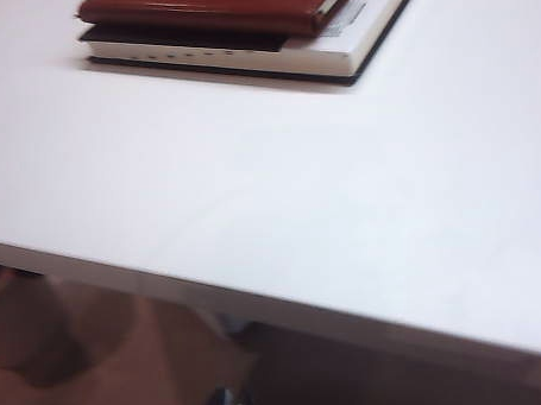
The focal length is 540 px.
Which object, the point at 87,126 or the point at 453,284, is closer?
the point at 453,284

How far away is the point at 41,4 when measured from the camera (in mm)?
587

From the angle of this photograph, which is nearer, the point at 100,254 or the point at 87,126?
the point at 100,254

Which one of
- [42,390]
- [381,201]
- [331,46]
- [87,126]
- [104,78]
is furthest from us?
[42,390]

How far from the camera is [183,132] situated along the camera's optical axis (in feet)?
1.148

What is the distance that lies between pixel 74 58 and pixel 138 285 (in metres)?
0.273

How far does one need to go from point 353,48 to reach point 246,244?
150 mm

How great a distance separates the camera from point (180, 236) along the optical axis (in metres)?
0.281

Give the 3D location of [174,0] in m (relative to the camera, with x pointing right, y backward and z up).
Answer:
(-0.071, -0.397, 0.150)

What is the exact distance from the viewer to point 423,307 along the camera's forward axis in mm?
222

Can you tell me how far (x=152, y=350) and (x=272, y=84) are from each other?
0.908 meters

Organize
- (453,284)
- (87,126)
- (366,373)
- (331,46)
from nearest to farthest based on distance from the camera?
(453,284) → (331,46) → (87,126) → (366,373)

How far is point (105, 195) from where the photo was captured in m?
0.321

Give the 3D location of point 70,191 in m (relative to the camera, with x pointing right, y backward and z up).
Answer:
(-0.121, -0.330, 0.007)

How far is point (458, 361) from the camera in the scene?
0.218 meters

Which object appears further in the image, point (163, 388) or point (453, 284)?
point (163, 388)

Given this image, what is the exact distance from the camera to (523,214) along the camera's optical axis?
24.4 cm

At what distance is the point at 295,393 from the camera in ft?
3.346

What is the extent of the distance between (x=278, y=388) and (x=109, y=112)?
2.545 feet

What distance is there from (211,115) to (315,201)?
11.6 centimetres

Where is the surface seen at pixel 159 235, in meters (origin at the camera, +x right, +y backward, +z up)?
(-0.058, -0.285, -0.017)

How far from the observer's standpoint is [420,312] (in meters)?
0.220

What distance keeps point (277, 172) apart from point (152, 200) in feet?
0.238
